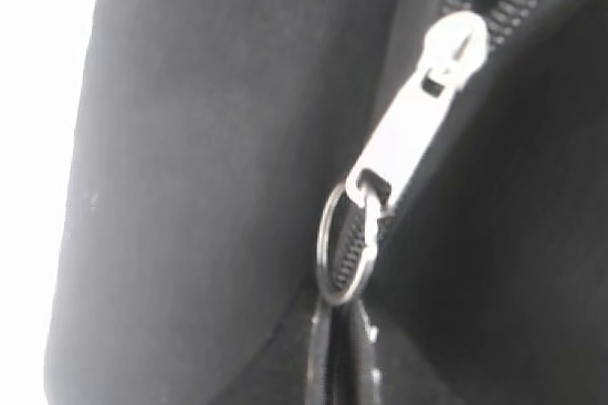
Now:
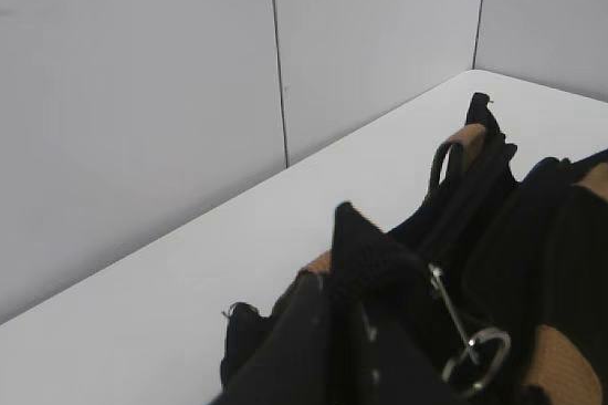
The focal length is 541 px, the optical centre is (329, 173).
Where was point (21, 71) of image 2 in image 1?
out of view
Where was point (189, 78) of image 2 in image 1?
out of view
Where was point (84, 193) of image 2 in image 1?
out of view
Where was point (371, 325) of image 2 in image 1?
on the gripper
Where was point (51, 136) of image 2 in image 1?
out of view
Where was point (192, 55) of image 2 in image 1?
out of view
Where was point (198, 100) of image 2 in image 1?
out of view
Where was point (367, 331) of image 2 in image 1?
on the gripper
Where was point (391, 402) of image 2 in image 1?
on the gripper
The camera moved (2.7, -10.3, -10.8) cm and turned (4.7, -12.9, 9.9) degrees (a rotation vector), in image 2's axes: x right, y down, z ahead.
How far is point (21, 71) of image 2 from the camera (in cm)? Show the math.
Match in image 1: out of view, so can't triangulate
Depth: about 40.5 cm
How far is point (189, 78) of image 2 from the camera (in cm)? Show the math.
Match in image 1: out of view, so can't triangulate
Depth: about 51.4 cm
